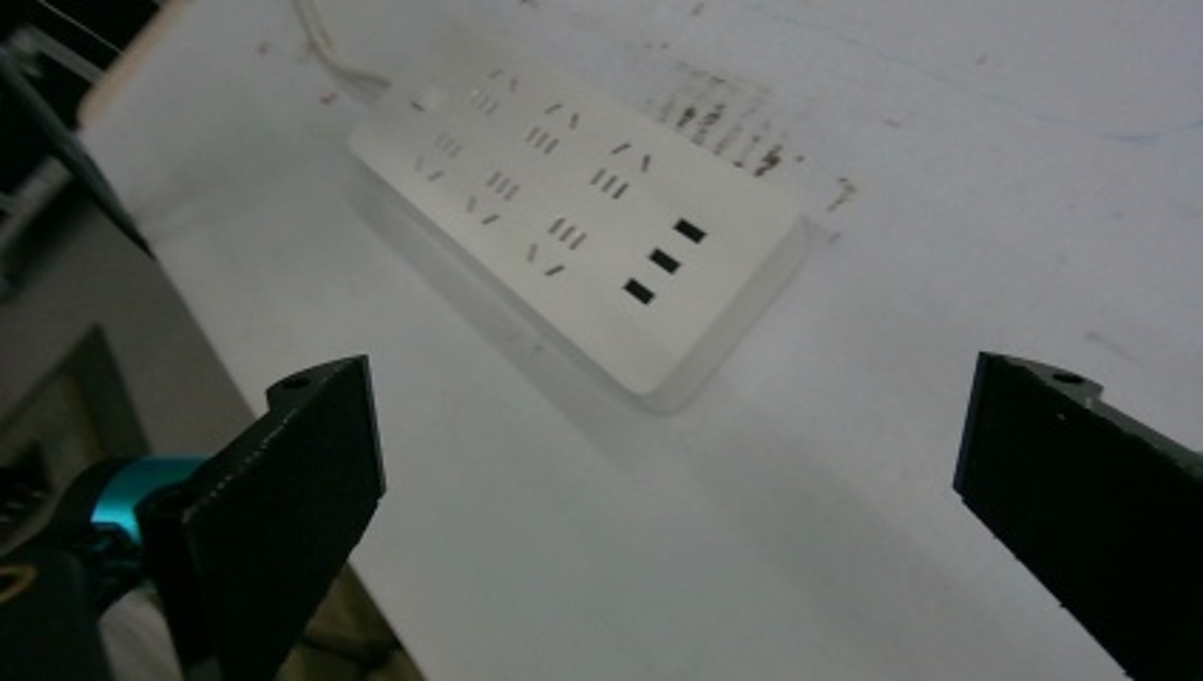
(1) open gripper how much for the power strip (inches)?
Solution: 3.3
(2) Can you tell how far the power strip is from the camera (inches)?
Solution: 8.8
